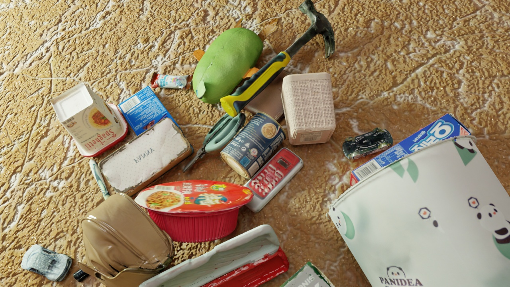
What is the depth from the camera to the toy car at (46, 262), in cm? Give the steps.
Opposite edges: (24, 253), (68, 271)
Real size across the line of sight ≈ 8.7 cm
Apparent size = sqrt((68 - 24)^2 + (271 - 253)^2) = 48 px
Focal length ≈ 370 px
Distance = focal length * real size / apparent size = 370 * 8.7 / 48 = 67.1 cm
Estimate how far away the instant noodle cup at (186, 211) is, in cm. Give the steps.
Opposite edges: (134, 199), (252, 199)
Real size across the line of sight ≈ 19.8 cm
Apparent size = 252 - 134 = 118 px
Distance = focal length * real size / apparent size = 370 * 19.8 / 118 = 62.1 cm
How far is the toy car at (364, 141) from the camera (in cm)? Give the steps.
Opposite edges: (343, 150), (391, 136)
Real size across the line of sight ≈ 9.3 cm
Apparent size = sqrt((391 - 343)^2 + (150 - 136)^2) = 50 px
Distance = focal length * real size / apparent size = 370 * 9.3 / 50 = 68.8 cm
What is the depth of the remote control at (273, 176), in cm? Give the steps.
Opposite edges: (296, 154), (245, 205)
Real size across the line of sight ≈ 13.4 cm
Apparent size = sqrt((296 - 245)^2 + (205 - 154)^2) = 72 px
Distance = focal length * real size / apparent size = 370 * 13.4 / 72 = 68.9 cm
